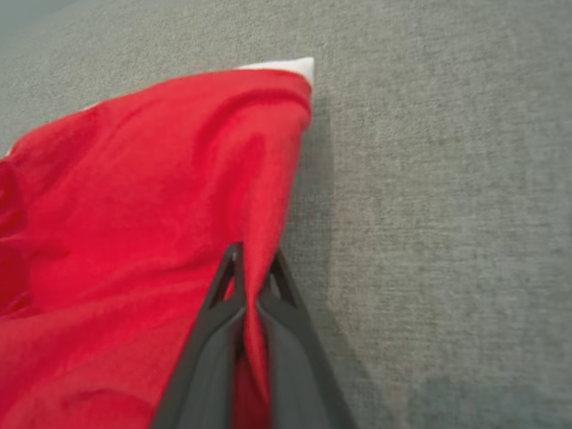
Which is nearer to us in this shot, the point at (461,397) or the point at (246,60)? The point at (461,397) is closer.
How far back from the lens is the point at (158,93) (cm)? Somewhere near 13.7 cm.
between the point at (107,283) and the point at (460,313) which is further from camera The point at (107,283) is more distant.
Is it the point at (75,320) or the point at (56,206) that's farther from the camera? The point at (56,206) sits farther back.
